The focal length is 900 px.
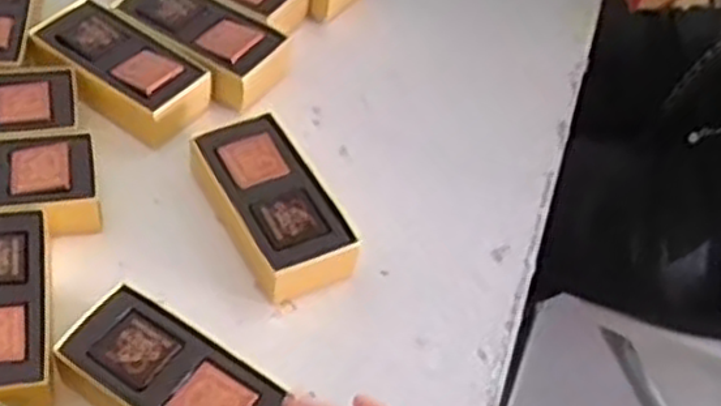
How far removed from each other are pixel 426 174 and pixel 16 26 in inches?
11.39

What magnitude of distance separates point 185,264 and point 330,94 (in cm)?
17.5

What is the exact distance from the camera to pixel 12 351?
0.427 meters

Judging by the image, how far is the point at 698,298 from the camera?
871mm

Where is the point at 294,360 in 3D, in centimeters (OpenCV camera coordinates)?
(-3.6, 8.6, 48.8)

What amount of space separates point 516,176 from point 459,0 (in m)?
0.204

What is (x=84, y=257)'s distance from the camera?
510mm

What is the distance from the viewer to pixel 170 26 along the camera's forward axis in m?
0.610

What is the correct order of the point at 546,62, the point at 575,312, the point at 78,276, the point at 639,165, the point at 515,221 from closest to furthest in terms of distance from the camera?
the point at 78,276 < the point at 515,221 < the point at 546,62 < the point at 639,165 < the point at 575,312

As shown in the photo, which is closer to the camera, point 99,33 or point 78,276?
point 78,276

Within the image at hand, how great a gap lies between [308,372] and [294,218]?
87mm

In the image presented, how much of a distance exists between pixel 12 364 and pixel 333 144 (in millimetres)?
263

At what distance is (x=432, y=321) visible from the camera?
52.0 cm

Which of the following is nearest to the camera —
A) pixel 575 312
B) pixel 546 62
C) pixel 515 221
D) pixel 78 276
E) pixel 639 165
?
pixel 78 276

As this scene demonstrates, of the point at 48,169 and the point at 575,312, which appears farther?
the point at 575,312

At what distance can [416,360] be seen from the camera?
497mm

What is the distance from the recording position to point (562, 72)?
2.254 feet

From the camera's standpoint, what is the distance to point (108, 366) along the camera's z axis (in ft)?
1.409

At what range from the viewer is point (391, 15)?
2.334 ft

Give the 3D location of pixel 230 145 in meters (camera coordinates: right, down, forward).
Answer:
(-0.078, -0.034, 0.538)

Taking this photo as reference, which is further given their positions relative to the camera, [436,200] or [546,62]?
[546,62]

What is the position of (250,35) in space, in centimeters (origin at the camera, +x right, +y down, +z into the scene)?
(-7.5, -11.2, 61.5)

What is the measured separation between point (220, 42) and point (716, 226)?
494mm
